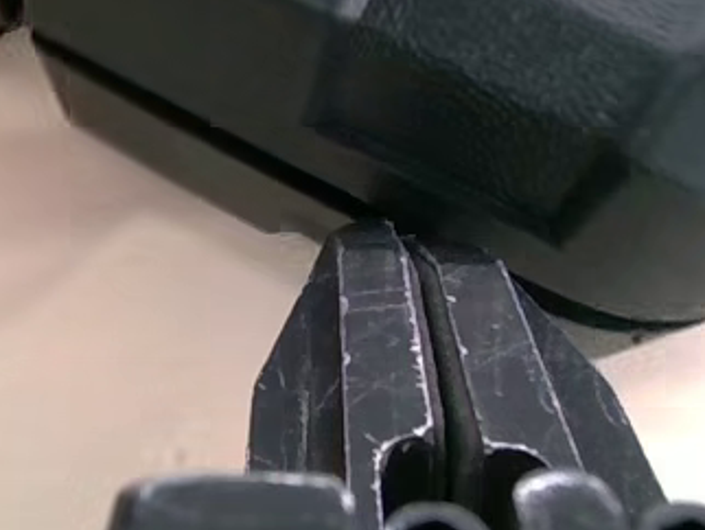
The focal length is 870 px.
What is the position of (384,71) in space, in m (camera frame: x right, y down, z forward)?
(0.003, -0.019, 0.083)

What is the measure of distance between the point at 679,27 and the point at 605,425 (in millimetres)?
38

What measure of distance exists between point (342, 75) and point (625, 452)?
4.3 cm

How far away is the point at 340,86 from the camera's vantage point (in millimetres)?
86

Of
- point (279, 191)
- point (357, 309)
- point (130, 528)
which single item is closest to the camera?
point (130, 528)

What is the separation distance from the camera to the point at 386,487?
0.203 feet

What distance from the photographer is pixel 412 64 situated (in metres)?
0.081

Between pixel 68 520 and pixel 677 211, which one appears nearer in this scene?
pixel 677 211

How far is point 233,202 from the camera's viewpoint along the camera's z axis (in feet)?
0.421

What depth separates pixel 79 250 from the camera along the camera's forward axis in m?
0.129

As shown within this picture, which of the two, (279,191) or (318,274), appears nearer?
(318,274)

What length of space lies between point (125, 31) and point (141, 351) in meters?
0.050

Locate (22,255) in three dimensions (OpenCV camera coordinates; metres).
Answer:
(-0.049, -0.002, 0.129)

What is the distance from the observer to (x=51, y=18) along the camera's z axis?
0.098 metres

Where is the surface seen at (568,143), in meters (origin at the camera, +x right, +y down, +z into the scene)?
(0.020, -0.011, 0.081)

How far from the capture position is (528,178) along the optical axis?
87 mm

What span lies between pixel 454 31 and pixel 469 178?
0.054 ft

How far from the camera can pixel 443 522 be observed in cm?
5.7

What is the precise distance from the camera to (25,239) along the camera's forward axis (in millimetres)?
129

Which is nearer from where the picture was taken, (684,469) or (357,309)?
(357,309)

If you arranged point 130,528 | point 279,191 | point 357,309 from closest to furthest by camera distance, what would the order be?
point 130,528, point 357,309, point 279,191
